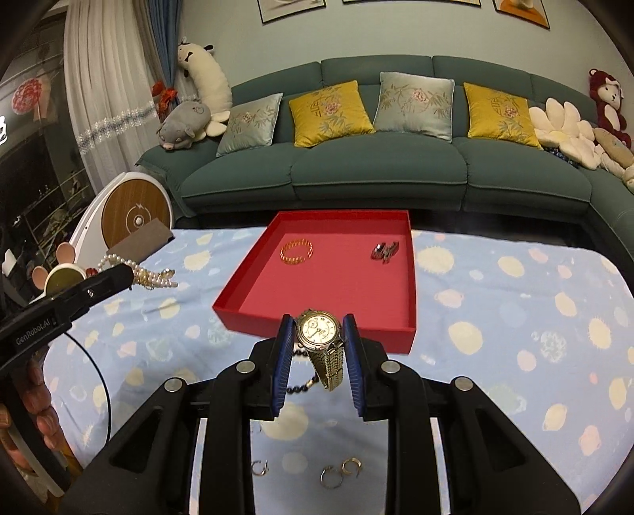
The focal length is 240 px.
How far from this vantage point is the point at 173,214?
1.248 meters

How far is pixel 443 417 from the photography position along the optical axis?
2.42 inches

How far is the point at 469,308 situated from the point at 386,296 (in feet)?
0.379

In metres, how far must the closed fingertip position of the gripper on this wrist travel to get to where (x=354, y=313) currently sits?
0.183

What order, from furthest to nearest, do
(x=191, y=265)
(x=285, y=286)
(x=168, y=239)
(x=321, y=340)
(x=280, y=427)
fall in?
(x=168, y=239) → (x=191, y=265) → (x=285, y=286) → (x=280, y=427) → (x=321, y=340)

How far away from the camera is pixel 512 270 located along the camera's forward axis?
29.2cm

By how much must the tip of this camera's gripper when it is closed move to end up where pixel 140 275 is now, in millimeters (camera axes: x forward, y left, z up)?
(16, 131, 22)

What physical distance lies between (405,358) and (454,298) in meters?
0.113

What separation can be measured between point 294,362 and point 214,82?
2001 millimetres

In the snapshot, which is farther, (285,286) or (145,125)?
(145,125)

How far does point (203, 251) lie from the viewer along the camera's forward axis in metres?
0.482

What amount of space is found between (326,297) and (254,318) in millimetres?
110

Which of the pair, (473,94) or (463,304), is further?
(473,94)

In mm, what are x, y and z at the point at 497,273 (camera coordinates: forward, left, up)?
(296, -274, -25)

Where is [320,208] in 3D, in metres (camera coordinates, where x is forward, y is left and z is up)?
(1.055, -0.013, 0.212)

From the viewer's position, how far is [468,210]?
2.813 ft

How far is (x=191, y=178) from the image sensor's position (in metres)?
1.174

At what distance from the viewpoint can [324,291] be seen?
344 mm

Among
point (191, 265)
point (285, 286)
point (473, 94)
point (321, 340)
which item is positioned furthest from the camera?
point (473, 94)

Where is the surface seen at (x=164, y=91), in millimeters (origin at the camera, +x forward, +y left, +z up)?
(1215, 1123, 1218)

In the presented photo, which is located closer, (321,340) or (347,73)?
(321,340)

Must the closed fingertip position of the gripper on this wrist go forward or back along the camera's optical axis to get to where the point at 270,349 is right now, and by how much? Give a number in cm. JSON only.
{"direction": "back", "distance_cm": 3.5}

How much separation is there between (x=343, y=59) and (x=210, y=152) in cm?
103.8

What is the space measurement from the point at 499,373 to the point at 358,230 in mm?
325

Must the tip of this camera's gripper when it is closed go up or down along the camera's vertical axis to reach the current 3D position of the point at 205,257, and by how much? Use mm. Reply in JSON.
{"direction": "up", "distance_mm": 35}

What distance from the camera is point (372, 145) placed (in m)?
0.941

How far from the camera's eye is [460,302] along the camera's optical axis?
277 millimetres
